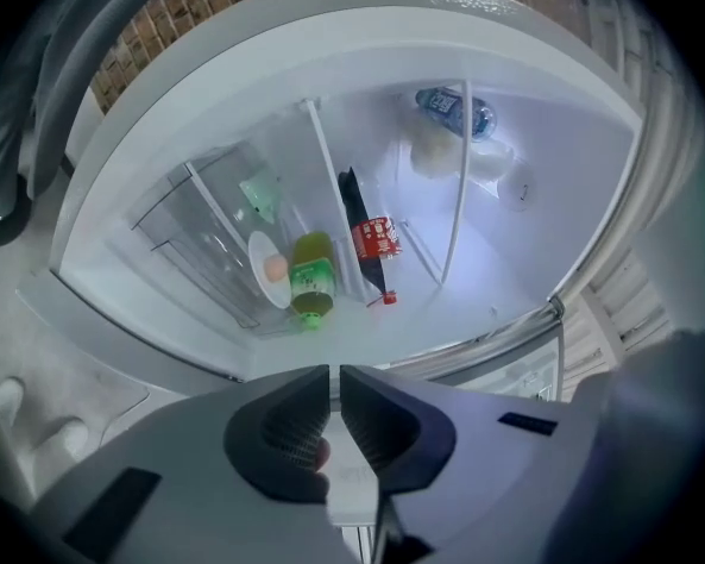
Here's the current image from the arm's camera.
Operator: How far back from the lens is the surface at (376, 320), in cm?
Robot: 41.2 cm
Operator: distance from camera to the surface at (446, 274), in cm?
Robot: 40.1 cm
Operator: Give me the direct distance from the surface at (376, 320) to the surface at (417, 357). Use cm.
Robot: 12.3 cm
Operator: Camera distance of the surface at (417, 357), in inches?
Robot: 13.6 in
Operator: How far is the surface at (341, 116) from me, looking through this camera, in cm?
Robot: 33.4 cm
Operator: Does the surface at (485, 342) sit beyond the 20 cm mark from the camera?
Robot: yep
